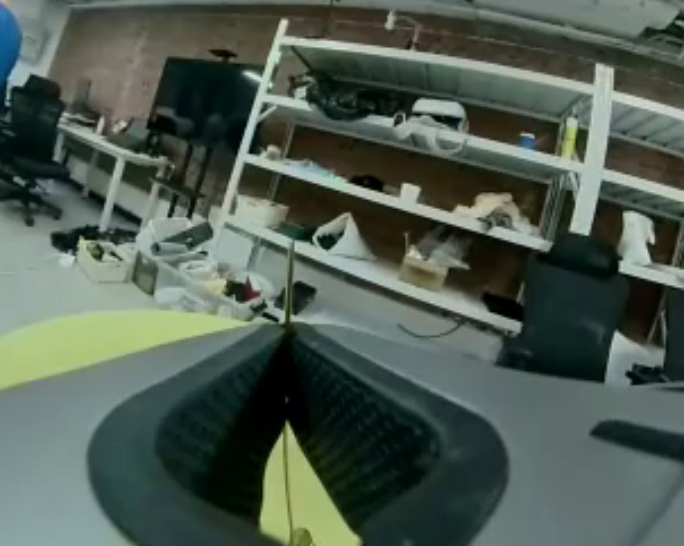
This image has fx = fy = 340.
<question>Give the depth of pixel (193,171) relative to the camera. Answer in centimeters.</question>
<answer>About 307.1 centimeters from the camera.</answer>
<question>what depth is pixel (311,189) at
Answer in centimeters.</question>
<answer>288.3 centimeters or so.</answer>
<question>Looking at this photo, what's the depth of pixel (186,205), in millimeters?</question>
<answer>Close to 3096 millimeters.</answer>
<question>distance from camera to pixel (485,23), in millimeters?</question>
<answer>The depth is 2350 millimeters.</answer>
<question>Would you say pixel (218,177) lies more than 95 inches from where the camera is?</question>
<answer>yes</answer>
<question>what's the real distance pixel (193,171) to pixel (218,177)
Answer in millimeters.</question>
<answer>Best guess: 283 millimeters.</answer>
